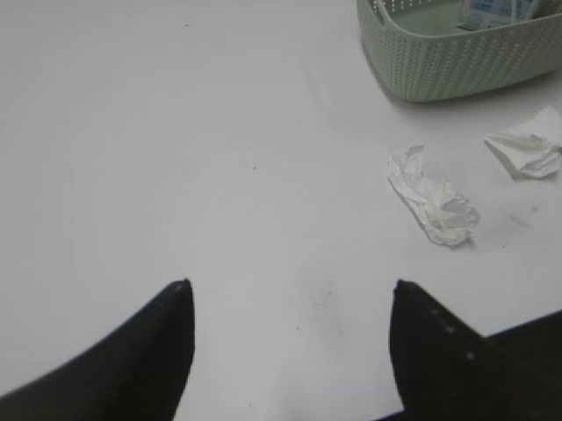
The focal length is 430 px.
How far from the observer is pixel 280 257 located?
0.333 meters

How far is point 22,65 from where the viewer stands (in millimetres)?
440

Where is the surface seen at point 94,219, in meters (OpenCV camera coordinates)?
(-0.154, 0.017, 0.352)

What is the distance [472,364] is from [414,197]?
0.286 meters

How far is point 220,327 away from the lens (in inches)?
12.14

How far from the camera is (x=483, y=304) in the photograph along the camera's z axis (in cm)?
31.3

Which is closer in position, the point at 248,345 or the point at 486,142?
the point at 248,345

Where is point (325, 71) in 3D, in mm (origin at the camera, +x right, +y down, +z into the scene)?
(42, -128, 433)

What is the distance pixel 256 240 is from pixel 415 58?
7.70 inches

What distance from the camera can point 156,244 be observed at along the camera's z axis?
0.341m

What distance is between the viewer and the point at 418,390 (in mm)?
97

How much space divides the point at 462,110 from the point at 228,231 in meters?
0.244

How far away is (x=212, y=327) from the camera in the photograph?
0.308 meters

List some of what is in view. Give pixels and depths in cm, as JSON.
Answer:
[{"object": "basket", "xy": [439, 61], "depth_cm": 35.1}]

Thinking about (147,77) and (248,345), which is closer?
(248,345)

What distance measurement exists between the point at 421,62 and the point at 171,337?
323 mm

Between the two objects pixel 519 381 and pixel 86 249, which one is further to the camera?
pixel 86 249

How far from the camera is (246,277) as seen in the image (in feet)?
1.069
